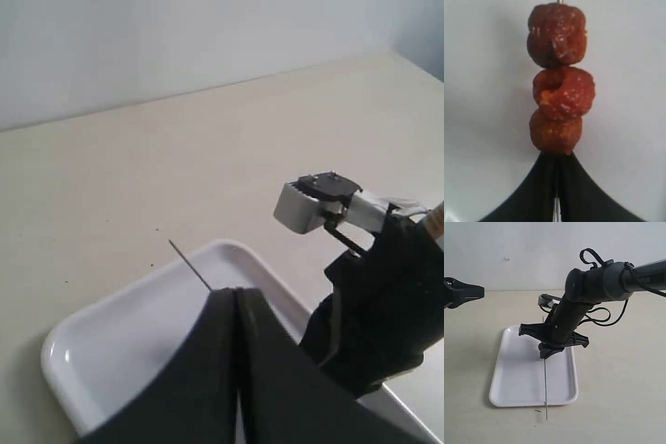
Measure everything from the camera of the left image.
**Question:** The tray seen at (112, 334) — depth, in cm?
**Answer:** Close to 32.9 cm.

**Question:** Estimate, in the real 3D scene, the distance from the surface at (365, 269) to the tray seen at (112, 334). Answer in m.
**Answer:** I get 0.185 m.

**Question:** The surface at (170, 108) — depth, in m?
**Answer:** Around 0.558 m.

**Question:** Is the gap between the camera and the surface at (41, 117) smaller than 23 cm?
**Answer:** No

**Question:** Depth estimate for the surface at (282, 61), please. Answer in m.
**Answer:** Close to 0.695 m.

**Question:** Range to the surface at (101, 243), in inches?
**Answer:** Depth: 15.1 in.

